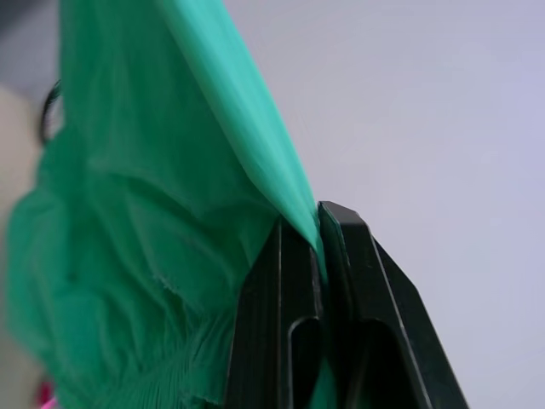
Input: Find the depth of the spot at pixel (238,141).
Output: 2.8 inches.
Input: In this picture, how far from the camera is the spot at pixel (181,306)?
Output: 4.5 inches.
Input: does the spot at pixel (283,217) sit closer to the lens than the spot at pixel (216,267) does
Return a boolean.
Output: True
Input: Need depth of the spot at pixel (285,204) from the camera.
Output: 2.8 inches.
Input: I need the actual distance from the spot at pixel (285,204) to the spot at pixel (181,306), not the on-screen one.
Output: 2.6 inches.
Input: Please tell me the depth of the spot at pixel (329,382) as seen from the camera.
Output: 2.5 inches.
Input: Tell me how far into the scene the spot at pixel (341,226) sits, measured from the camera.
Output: 2.9 inches.
